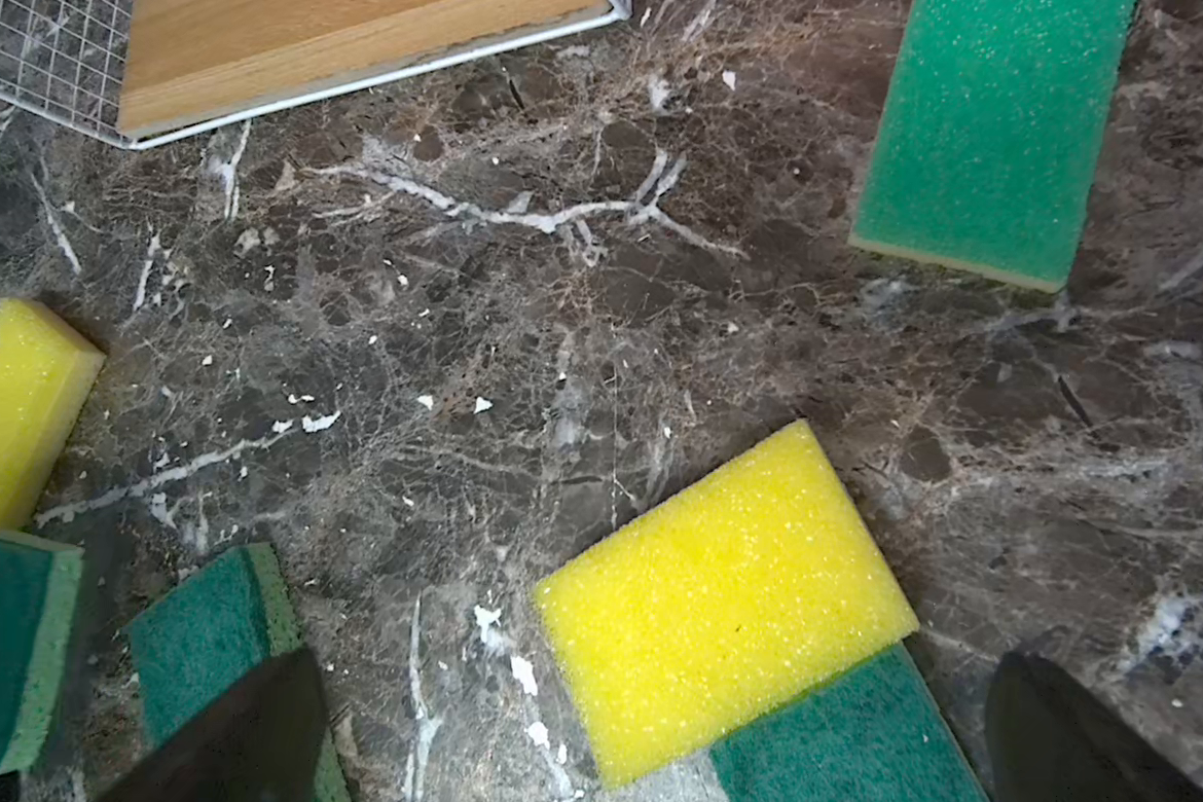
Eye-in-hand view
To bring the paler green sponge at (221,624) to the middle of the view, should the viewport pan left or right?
left
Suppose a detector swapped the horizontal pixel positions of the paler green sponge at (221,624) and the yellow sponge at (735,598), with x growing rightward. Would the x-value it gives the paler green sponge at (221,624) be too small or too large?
too large
